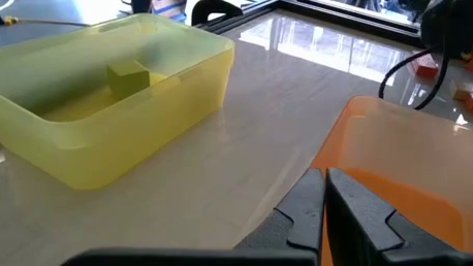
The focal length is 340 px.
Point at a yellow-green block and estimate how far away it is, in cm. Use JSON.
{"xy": [127, 73], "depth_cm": 32.2}
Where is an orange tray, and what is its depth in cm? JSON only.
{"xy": [441, 168], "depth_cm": 27.3}
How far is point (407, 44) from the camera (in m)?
0.60
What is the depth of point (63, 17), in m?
2.61
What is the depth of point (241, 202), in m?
0.25
